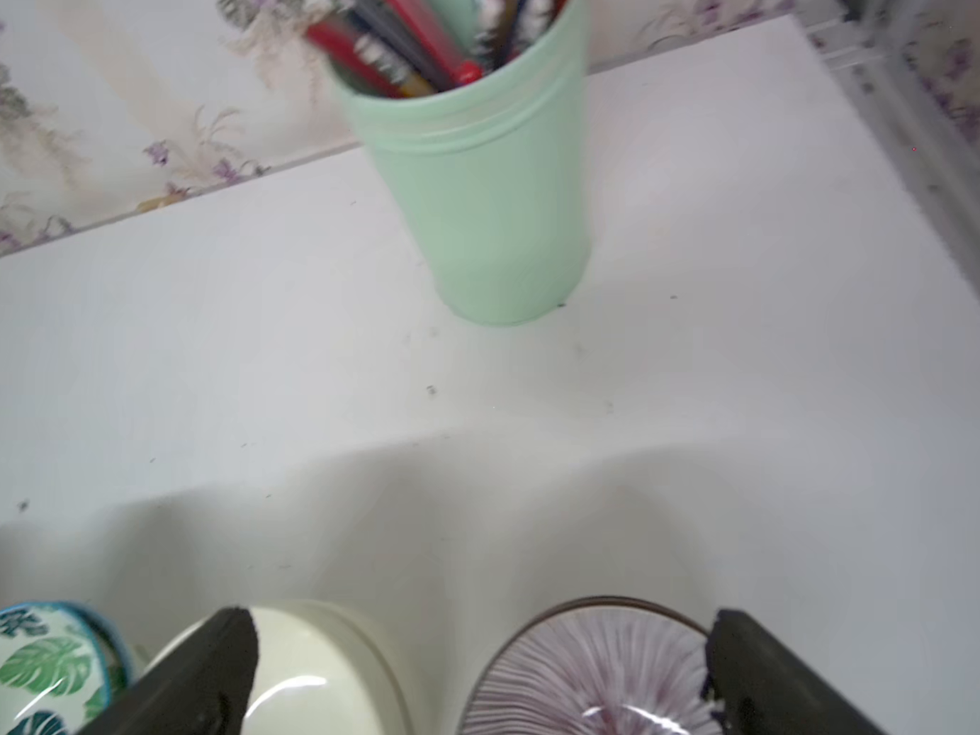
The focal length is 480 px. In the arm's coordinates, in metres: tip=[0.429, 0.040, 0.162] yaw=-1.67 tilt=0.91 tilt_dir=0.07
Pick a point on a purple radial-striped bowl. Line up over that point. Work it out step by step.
Purple radial-striped bowl: pixel (587, 713)
Going straight down, the gripper lands at: (522, 618)
Gap right in the picture ~ 0.019 m
Gap up in the picture ~ -0.033 m
Picture right, in the arm's axes = (cos(yaw), sin(yaw)) = (cos(-1.67), sin(-1.67)) = (-0.099, -0.995)
Picture up, in the arm's axes = (-sin(yaw), cos(yaw)) = (0.995, -0.099)
Move = gap right * picture right + gap up * picture up = 0.019 * (-0.099, -0.995) + (-0.033) * (0.995, -0.099) = (-0.035, -0.016) m
Goal = tip + move = (0.429, 0.040) + (-0.035, -0.016) = (0.394, 0.024) m
Length of the move = sqrt((-0.035)**2 + (-0.016)**2) = 0.038 m
Lined up before moving (within 0.02 m)? 0.038 >= 0.02, so no
